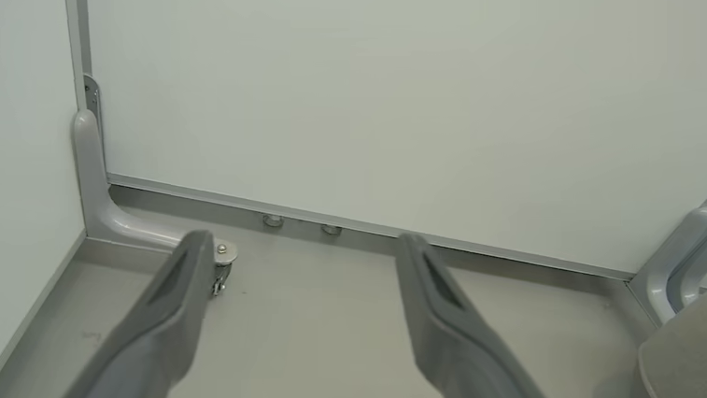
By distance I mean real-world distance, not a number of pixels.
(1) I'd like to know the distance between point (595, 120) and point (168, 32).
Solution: Somewhere around 59.7 centimetres.
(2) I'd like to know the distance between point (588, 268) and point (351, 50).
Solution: Somewhere around 58.7 centimetres.
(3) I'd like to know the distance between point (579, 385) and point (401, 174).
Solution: Somewhere around 42.4 centimetres.
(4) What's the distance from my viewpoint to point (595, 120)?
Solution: Estimated at 68.9 centimetres.
